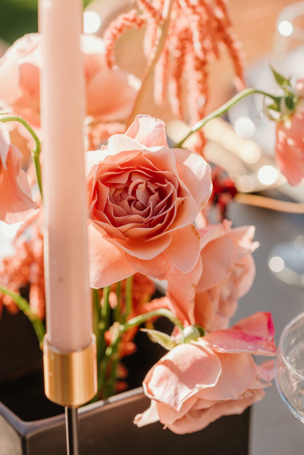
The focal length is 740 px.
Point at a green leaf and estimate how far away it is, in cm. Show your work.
Pixel: (160, 338)
Edge pixels: (140, 328), (175, 346)
Apparent span = √((175 − 140)² + (346 − 328)²) = 39 px
Actual span ≈ 2.2 cm
Distance from the camera = focal length × actual span ÷ apparent span = 740 × 2.2 ÷ 39 = 41.7 cm
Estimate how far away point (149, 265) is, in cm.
36.5
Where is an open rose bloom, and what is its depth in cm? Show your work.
Pixel: (144, 205)
Edge pixels: (131, 273), (155, 119)
Apparent span = √((155 − 131)² + (273 − 119)²) = 156 px
Actual span ≈ 7.8 cm
Distance from the camera = focal length × actual span ÷ apparent span = 740 × 7.8 ÷ 156 = 37.0 cm
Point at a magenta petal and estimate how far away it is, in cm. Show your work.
Pixel: (245, 336)
Edge pixels: (208, 341), (273, 332)
Apparent span = √((273 − 208)² + (341 − 332)²) = 66 px
Actual span ≈ 3.6 cm
Distance from the camera = focal length × actual span ÷ apparent span = 740 × 3.6 ÷ 66 = 40.4 cm
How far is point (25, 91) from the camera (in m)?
0.456
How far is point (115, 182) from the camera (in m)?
0.369
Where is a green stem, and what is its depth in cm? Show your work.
Pixel: (224, 110)
Edge pixels: (173, 147), (262, 90)
Apparent span = √((262 − 173)² + (147 − 90)²) = 106 px
Actual span ≈ 6.0 cm
Distance from the camera = focal length × actual span ÷ apparent span = 740 × 6.0 ÷ 106 = 41.9 cm
